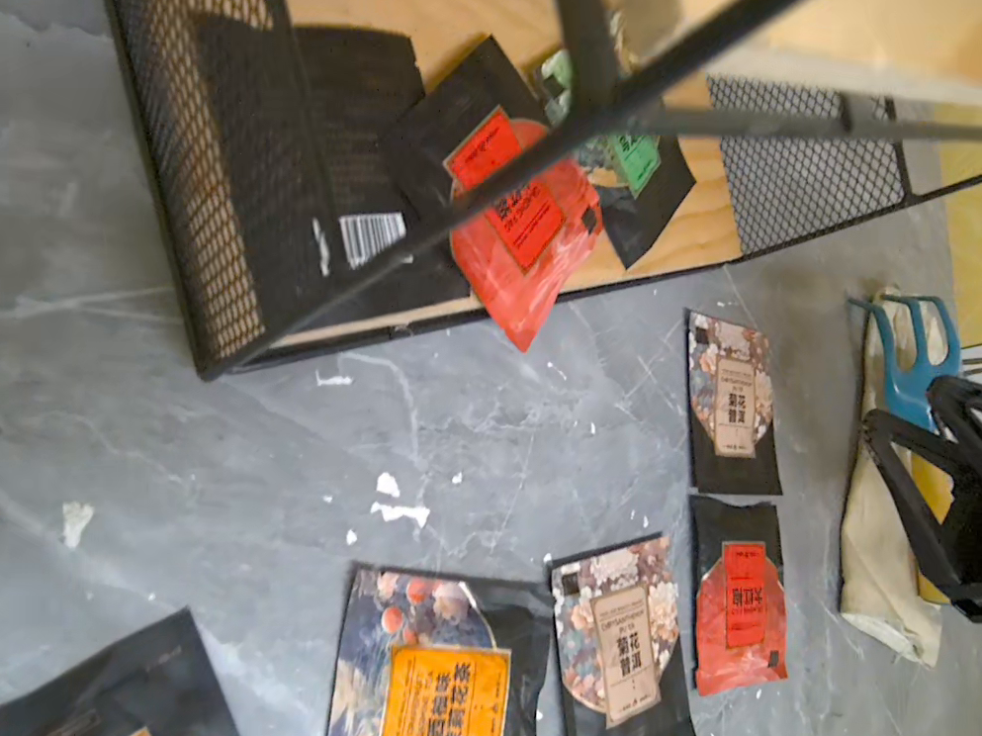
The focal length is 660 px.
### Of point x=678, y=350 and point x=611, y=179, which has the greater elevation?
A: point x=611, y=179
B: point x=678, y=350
A

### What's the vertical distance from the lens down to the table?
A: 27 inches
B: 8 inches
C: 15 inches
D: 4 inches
B

